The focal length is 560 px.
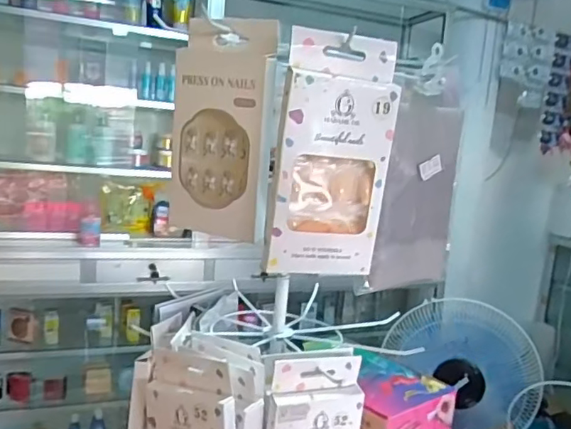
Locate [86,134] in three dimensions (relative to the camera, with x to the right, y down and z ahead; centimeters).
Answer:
(-63.1, -25.4, 179.1)

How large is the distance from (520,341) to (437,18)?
4.468ft

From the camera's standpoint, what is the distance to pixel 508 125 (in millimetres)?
2562

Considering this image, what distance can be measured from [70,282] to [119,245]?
0.182 meters

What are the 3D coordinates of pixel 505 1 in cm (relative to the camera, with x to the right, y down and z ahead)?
(89.1, -86.0, 227.0)

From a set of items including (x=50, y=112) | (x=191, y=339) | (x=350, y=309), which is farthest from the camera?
(x=350, y=309)

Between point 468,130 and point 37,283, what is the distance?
73.35 inches

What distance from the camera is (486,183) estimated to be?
2.663 m

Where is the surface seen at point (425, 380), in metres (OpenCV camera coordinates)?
(0.177, 0.210, 0.712)

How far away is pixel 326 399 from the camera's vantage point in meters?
0.394

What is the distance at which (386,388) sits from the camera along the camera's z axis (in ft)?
2.247

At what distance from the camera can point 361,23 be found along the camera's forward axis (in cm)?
230.2

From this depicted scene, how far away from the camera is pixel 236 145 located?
1.190 ft

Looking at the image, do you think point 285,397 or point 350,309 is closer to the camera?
point 285,397

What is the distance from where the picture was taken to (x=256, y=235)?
0.359m

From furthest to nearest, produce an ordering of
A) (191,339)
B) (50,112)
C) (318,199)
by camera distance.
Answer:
(50,112), (191,339), (318,199)

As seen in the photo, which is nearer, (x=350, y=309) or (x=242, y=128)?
(x=242, y=128)

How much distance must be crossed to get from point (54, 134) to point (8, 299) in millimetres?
530

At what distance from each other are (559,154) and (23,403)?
234.2cm

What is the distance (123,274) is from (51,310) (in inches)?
9.60

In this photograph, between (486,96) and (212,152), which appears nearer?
(212,152)

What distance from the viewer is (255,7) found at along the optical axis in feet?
7.751

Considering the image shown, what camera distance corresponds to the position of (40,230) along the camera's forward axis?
1779 millimetres
